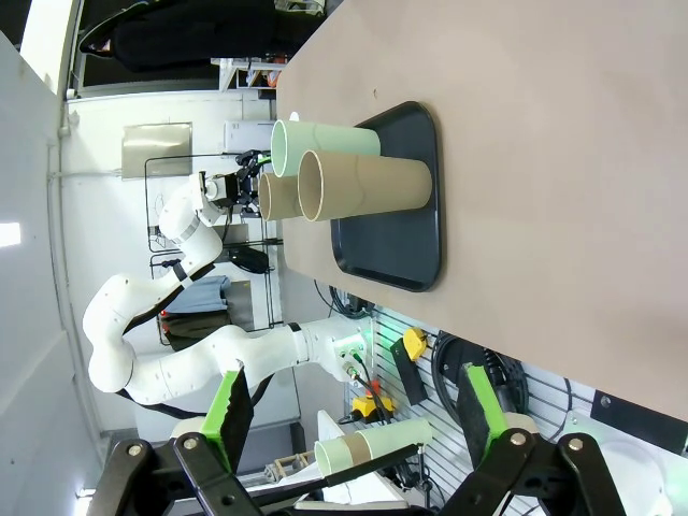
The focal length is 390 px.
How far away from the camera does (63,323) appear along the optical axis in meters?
3.549

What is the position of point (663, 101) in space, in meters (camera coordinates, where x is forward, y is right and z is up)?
(0.208, 0.245, 0.129)

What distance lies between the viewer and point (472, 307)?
0.451 meters

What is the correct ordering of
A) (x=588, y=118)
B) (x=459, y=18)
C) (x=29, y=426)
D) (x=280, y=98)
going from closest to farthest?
1. (x=588, y=118)
2. (x=459, y=18)
3. (x=280, y=98)
4. (x=29, y=426)

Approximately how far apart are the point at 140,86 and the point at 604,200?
4645mm

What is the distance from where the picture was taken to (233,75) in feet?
10.862

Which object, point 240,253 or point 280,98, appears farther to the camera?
point 240,253

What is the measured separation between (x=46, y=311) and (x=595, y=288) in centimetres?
431.7

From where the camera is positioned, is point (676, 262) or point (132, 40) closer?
point (676, 262)

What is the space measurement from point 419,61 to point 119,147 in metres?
4.223

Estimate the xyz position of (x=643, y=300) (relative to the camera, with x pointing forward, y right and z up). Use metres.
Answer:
(0.252, 0.242, -0.026)

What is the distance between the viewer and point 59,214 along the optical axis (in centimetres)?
343.1

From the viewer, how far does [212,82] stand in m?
3.928

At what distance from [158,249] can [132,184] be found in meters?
0.792

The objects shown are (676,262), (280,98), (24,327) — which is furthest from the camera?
(24,327)

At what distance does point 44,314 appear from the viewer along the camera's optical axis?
9.917 ft

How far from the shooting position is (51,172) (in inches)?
124.82

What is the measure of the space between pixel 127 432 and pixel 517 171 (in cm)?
541.5

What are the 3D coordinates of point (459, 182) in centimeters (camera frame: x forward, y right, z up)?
(44.9, 13.6, 10.4)

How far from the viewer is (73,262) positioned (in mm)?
3635

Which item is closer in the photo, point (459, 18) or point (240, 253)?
point (459, 18)

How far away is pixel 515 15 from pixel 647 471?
0.550 meters

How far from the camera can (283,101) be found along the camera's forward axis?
1.046 metres
